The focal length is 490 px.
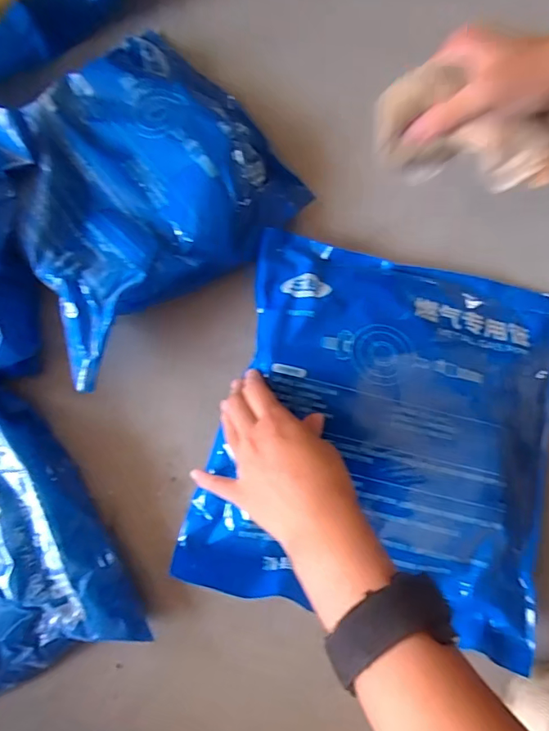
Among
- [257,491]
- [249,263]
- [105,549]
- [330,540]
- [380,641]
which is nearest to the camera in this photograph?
[380,641]

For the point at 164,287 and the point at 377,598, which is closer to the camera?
the point at 377,598

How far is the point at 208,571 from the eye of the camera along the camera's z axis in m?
0.356

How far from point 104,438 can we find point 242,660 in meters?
0.213

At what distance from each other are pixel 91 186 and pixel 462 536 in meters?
0.421

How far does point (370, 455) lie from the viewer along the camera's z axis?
0.380 m

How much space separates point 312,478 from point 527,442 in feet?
0.709

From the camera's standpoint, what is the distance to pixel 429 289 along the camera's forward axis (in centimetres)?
43.0

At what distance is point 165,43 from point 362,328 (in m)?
0.357

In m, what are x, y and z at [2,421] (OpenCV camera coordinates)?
(-0.210, 0.044, 0.380)

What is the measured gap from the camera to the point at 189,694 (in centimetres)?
38.0

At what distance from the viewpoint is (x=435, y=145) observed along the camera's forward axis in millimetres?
349

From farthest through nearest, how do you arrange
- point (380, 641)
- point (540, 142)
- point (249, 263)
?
point (249, 263) > point (540, 142) > point (380, 641)

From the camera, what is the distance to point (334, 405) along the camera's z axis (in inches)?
14.98

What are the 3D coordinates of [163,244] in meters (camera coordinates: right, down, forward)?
(-0.091, -0.099, 0.402)

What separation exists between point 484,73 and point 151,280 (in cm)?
27.1

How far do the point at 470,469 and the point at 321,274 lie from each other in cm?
20.1

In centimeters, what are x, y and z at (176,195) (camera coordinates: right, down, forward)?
(-8.4, -14.5, 42.0)

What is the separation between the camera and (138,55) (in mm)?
458

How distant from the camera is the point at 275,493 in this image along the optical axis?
295mm

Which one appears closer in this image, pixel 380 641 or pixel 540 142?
pixel 380 641

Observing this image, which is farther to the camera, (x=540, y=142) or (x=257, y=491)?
(x=540, y=142)

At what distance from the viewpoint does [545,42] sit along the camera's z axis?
1.021 ft
